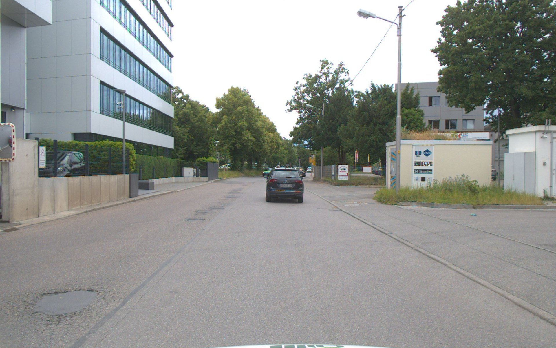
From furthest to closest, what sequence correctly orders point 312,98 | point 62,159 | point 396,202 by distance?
point 312,98 → point 396,202 → point 62,159

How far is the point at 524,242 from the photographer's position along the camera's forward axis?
31.9ft

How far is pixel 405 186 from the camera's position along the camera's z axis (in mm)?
24055

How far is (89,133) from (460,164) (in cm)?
2308

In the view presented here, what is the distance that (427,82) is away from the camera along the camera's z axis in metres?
65.5

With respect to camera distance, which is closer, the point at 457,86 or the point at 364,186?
the point at 457,86

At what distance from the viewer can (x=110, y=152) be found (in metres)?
19.4

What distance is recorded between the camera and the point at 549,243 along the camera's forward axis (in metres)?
9.53

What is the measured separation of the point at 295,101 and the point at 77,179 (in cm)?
4744

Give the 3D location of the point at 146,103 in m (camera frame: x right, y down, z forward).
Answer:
(-12.80, -6.07, 44.20)

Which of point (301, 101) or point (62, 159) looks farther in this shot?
point (301, 101)

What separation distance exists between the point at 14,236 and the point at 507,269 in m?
9.73

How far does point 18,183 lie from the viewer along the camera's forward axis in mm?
12198

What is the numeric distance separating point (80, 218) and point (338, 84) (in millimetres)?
53192

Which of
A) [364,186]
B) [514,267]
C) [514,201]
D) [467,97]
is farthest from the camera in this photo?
[364,186]

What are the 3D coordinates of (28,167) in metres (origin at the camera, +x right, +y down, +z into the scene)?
(-6.88, -0.10, 12.67)

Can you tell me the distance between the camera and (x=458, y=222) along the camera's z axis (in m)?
13.1

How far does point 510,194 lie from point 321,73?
4354 cm

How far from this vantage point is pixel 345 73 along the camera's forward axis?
62.1 m

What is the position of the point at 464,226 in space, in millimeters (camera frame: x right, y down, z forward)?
(4836, 1388, 12402)

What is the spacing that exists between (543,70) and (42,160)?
88.5 ft

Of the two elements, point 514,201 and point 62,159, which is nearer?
point 62,159

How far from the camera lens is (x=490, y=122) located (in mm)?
31242
